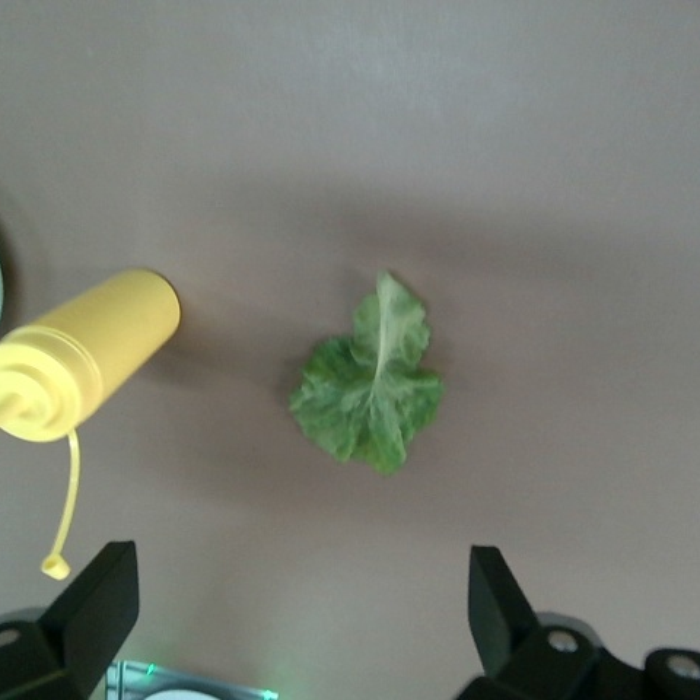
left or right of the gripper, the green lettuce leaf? right
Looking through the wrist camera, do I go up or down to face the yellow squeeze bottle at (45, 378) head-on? up
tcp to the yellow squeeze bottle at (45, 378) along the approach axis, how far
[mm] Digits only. 149
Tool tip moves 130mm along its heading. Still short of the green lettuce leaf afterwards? Yes
